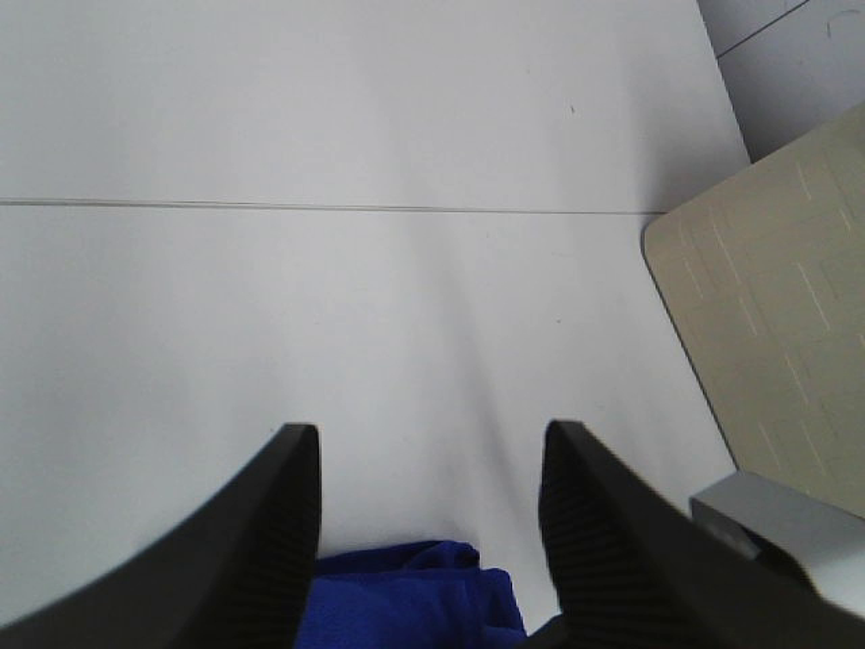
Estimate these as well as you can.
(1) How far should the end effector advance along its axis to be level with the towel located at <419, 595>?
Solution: Approximately 0.162 m.
